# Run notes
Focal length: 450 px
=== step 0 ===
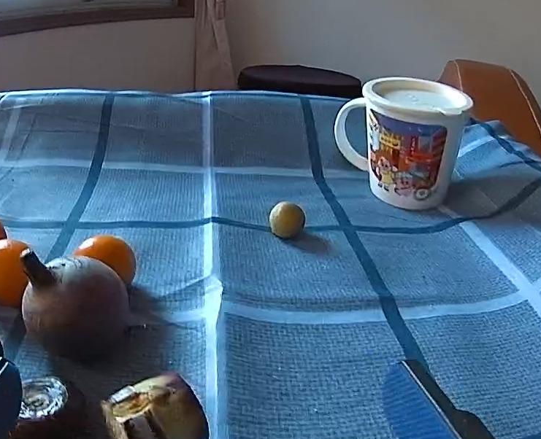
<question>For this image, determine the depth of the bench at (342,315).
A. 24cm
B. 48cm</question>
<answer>A.</answer>
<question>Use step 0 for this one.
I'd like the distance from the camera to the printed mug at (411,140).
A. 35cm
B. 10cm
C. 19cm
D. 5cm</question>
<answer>A.</answer>
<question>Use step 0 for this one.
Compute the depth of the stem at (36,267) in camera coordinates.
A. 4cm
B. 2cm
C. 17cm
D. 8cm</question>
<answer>C.</answer>
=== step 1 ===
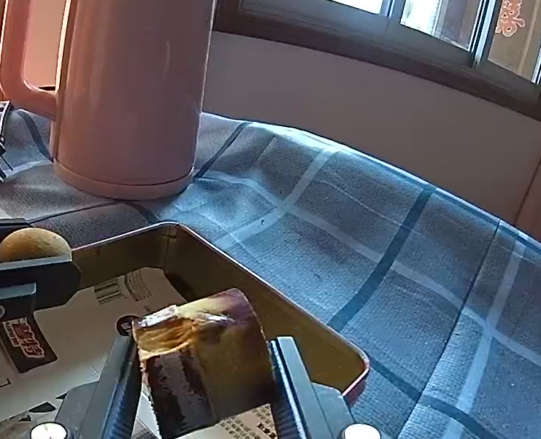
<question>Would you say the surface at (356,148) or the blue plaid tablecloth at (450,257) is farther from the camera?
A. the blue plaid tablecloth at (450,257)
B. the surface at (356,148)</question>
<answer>B.</answer>
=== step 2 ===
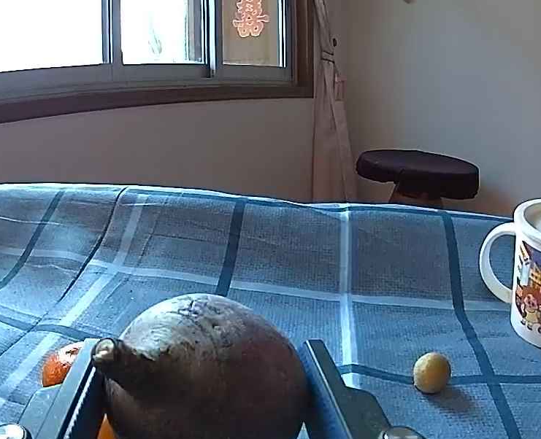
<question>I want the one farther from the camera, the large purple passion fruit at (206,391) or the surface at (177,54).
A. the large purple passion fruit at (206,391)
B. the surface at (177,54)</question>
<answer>B.</answer>
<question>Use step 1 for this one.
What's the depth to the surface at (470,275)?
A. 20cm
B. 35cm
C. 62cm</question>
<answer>B.</answer>
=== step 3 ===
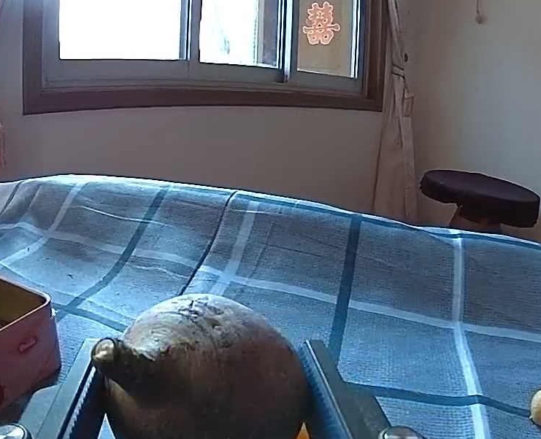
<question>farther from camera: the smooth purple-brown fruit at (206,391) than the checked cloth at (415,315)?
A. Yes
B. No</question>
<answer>B.</answer>
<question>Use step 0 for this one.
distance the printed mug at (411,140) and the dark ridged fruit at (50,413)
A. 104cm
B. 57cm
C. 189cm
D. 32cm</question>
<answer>D.</answer>
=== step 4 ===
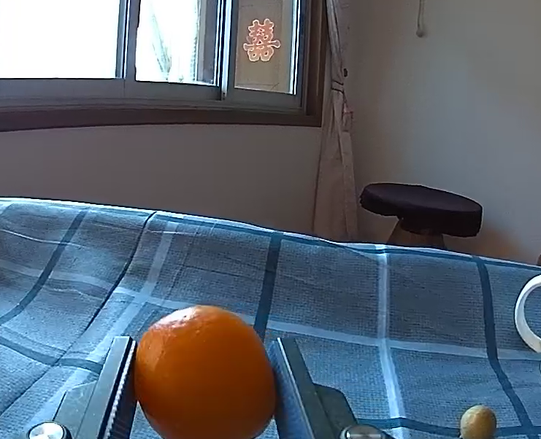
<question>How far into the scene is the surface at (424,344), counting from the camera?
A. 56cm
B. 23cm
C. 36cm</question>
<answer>C.</answer>
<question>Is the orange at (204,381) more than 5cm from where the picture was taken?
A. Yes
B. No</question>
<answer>A.</answer>
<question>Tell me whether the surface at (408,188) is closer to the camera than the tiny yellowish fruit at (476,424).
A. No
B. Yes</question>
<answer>A.</answer>
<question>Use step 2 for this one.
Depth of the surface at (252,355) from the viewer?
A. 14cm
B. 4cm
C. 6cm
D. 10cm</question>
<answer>D.</answer>
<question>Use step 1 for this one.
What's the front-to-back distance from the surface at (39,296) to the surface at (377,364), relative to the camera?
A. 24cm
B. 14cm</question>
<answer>B.</answer>
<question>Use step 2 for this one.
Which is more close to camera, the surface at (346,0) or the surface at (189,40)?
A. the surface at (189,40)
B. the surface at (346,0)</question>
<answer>A.</answer>
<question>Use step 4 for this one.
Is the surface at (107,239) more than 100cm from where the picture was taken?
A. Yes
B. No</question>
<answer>B.</answer>
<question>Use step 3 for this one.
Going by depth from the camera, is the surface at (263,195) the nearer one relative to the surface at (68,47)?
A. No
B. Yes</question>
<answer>B.</answer>
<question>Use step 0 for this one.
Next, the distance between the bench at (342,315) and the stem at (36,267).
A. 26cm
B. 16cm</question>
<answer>B.</answer>
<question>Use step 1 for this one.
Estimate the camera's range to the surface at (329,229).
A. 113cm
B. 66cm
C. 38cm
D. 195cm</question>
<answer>C.</answer>
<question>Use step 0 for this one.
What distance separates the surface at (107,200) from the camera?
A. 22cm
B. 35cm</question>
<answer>B.</answer>
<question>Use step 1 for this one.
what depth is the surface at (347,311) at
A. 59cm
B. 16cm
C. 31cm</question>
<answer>C.</answer>
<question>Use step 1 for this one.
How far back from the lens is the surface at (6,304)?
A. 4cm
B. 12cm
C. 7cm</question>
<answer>B.</answer>
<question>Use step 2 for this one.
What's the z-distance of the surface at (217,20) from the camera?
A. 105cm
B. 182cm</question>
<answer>B.</answer>
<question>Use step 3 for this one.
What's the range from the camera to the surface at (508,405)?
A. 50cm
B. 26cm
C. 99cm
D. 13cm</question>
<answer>B.</answer>
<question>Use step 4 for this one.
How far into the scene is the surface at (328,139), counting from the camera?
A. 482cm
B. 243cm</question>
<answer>B.</answer>
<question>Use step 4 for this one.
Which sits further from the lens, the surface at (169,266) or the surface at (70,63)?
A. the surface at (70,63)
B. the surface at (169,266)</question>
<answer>A.</answer>
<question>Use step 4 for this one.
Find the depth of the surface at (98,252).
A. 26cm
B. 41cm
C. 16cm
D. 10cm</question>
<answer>B.</answer>
